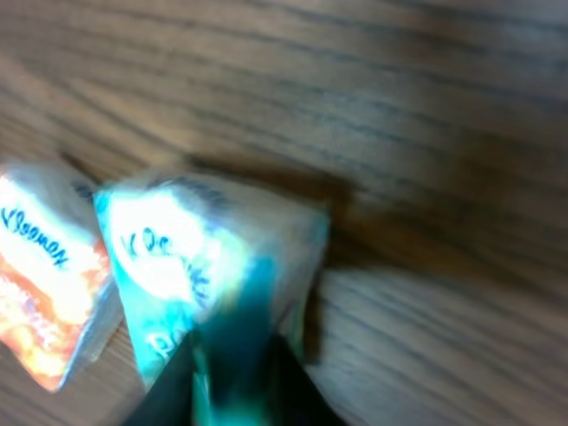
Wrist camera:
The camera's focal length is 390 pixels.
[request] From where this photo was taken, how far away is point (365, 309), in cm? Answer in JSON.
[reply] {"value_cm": 11.5}
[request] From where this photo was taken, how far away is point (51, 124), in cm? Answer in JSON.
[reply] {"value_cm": 13.0}
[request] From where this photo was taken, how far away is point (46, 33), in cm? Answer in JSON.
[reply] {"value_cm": 11.9}
